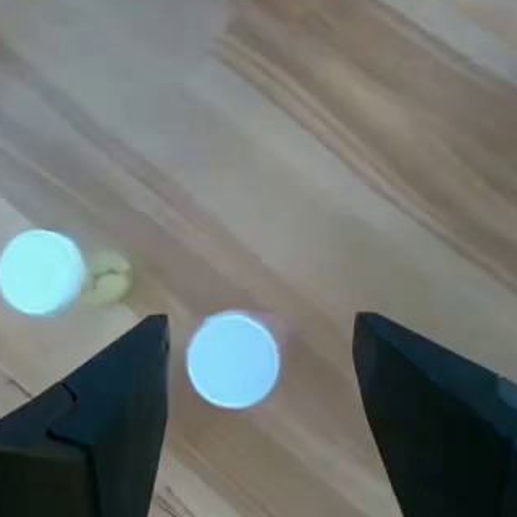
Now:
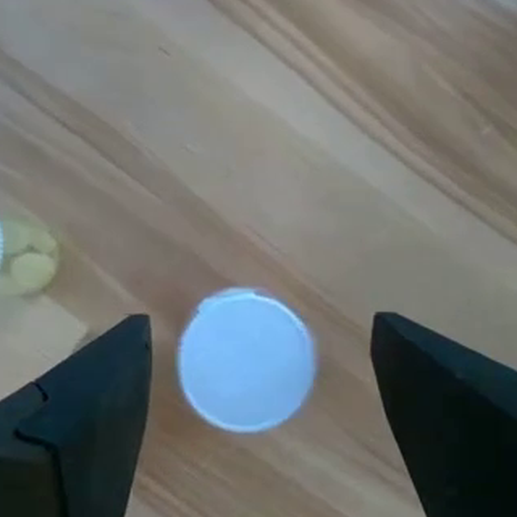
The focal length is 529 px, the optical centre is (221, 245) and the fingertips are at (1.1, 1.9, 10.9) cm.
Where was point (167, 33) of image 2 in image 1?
[217, 109]
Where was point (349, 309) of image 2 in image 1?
[345, 323]
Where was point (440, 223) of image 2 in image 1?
[434, 263]
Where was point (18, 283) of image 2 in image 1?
[101, 295]
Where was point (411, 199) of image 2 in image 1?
[408, 241]
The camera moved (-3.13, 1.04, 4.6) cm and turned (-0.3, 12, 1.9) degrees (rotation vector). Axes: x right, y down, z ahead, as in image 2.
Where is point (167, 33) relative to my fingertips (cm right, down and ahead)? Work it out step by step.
Same point in image 1: (217, 109)
Lens distortion: small
With the camera's turn undone = (217, 109) rotated by (0.3, -12, -1.9) degrees = (100, 105)
Shift in y = 105 - 33 = 72 px
Pixels from centre = 105 - 245 = -140 px
Depth = (focal length * move down - pixels from centre * move ahead) / shift = (529 * 1.04 - (-140) * 4.6) / 72 = (550.16 - (-644)) / 72 = 1194.16 / 72 = 16.6 cm
Right of the camera = (x - centre x) * depth / focal length = (167 - 221) * 16.6 / 529 = -1.7 cm
Down from the camera = (y - centre y) * depth / focal length = (33 - 245) * 16.6 / 529 = -6.7 cm
Offset = (right, down, depth) - fingertips = (-1.7, -6.7, 16.6) - (1.1, 1.9, 10.9) = (-2.8, -8.6, 5.7) cm
Is that point where the fingertips would close? no
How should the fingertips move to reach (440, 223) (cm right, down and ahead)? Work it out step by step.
Same point in image 1: (434, 263)
Lens distortion: small
With the camera's turn undone = (434, 263) rotated by (0.3, -12, -1.9) degrees = (314, 254)
Shift in x = 314 - 440 = -126 px
Pixels from centre = 314 - 221 = 93 px
Depth = (focal length * move right - pixels from centre * move ahead) / shift = (529 * (-3.13) - 93 * 4.6) / (-126) = (-1655.77 - 427.8) / (-126) = -2083.57 / (-126) = 16.5 cm
Right of the camera = (x - centre x) * depth / focal length = (440 - 221) * 16.5 / 529 = 6.8 cm
Down from the camera = (y - centre y) * depth / focal length = (223 - 245) * 16.5 / 529 = -0.7 cm
Offset = (right, down, depth) - fingertips = (6.8, -0.7, 16.5) - (1.1, 1.9, 10.9) = (5.7, -2.6, 5.6) cm
Is that point where the fingertips would close? no
